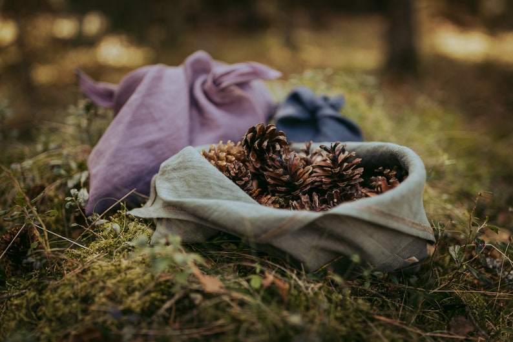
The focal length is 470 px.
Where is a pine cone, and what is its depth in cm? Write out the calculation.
Location: (337, 168)
Edge pixels: (313, 170), (362, 167)
Size in the image = √((362 − 313)² + (170 − 167)²) = 49 px
True size ≈ 4.8 cm
Distance = focal length × true size ÷ size in the image = 470 × 4.8 ÷ 49 = 46.0 cm
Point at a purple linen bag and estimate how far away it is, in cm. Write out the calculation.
Location: (168, 119)
Edge pixels: (89, 165), (265, 66)
Size in the image = √((265 − 89)² + (165 − 66)²) = 202 px
True size ≈ 24.2 cm
Distance = focal length × true size ÷ size in the image = 470 × 24.2 ÷ 202 = 56.3 cm
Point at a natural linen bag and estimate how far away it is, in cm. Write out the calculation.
Location: (302, 230)
Edge pixels: (134, 209), (428, 222)
Size in the image = √((428 − 134)² + (222 − 209)²) = 294 px
True size ≈ 25.6 cm
Distance = focal length × true size ÷ size in the image = 470 × 25.6 ÷ 294 = 40.9 cm
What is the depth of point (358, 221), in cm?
39.1
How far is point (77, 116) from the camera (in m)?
0.66
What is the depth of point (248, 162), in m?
0.48
